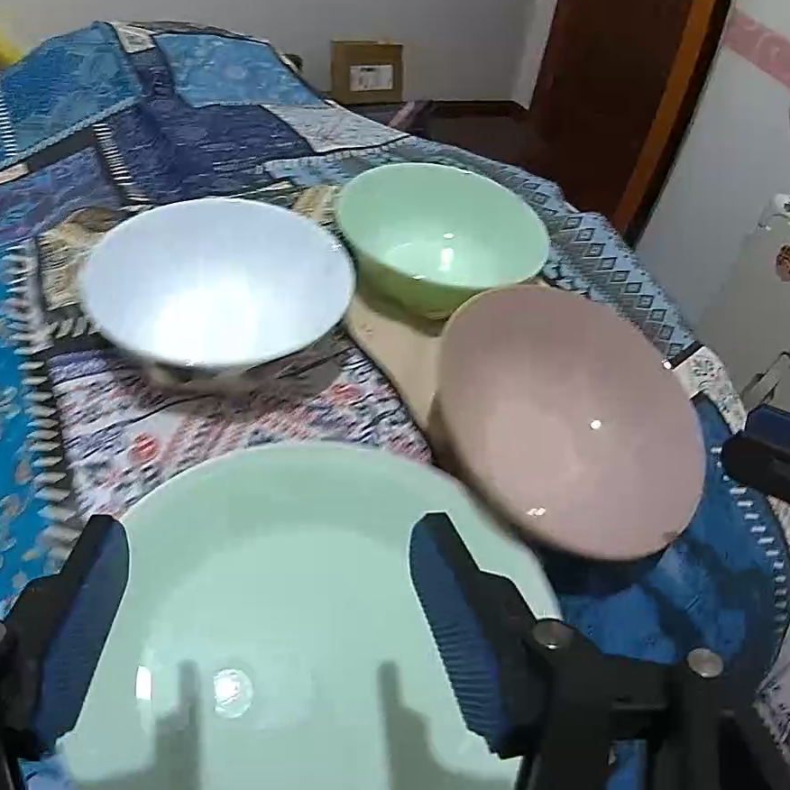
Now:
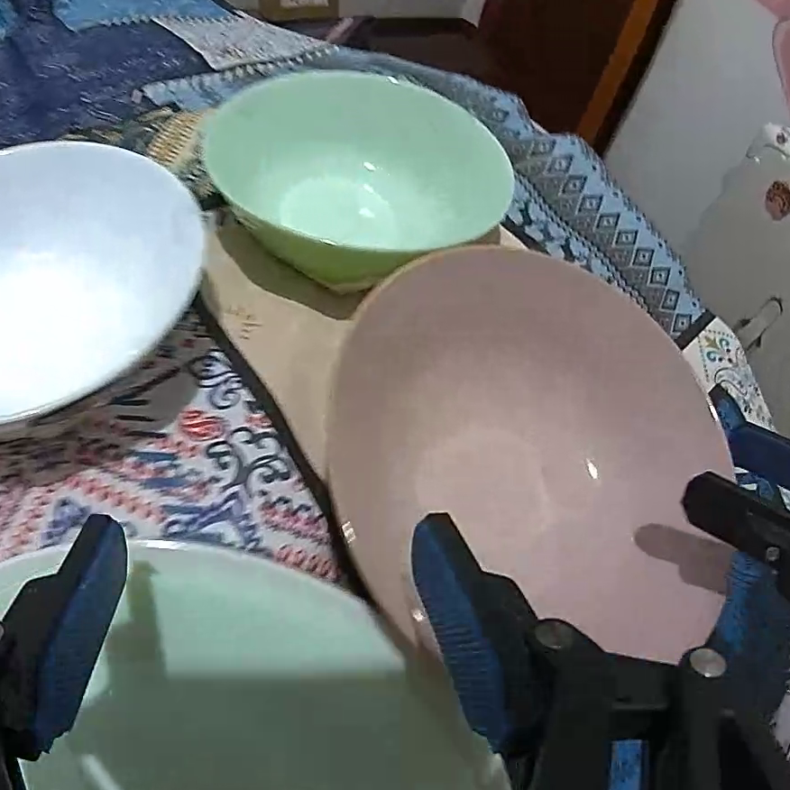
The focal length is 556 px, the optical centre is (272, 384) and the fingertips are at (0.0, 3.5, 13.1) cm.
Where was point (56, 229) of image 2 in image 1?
[239, 259]
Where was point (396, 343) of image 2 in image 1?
[471, 339]
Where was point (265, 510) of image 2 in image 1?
[391, 442]
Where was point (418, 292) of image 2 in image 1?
[485, 310]
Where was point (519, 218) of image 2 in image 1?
[553, 274]
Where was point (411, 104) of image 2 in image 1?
[477, 189]
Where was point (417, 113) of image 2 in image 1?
[481, 196]
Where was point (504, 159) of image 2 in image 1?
[543, 231]
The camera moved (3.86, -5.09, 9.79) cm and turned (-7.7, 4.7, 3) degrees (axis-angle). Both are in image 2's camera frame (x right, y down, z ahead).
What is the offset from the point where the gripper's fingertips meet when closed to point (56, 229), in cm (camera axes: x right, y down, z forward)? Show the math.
Same point in image 1: (239, 259)
Lens distortion: too large to triangulate
Estimated depth ~ 22.2 cm
Right of the camera ~ -9.4 cm
Down from the camera ~ -6.8 cm
From the fingertips = (right, down, depth) - fingertips = (-9.4, -6.8, 22.2) - (0.0, 3.5, 13.1) = (-9.4, -10.3, 9.1) cm
If I closed now, would that point be between the fingertips? no
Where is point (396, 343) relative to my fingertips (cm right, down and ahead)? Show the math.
Same point in image 1: (471, 339)
Lens distortion: small
With the camera's turn undone = (471, 339) rotated by (7.7, -4.7, -3) degrees = (420, 255)
Parallax in y = 255 - 343 = -88 px
Pixels from centre = 255 - 384 = -129 px
Depth = (focal length * move down - pixels from centre * move ahead) / parallax = (556 * (-5.09) - (-129) * 9.79) / (-88) = (-2830.04 - (-1262.91)) / (-88) = -1567.13 / (-88) = 17.8 cm
Right of the camera = (x - centre x) * depth / focal length = (396 - 272) * 17.8 / 556 = 4.0 cm
Down from the camera = (y - centre y) * depth / focal length = (343 - 384) * 17.8 / 556 = -1.3 cm
From the fingertips = (right, down, depth) - fingertips = (4.0, -1.3, 17.8) - (0.0, 3.5, 13.1) = (4.0, -4.8, 4.7) cm
If I closed now, would that point be between the fingertips? no
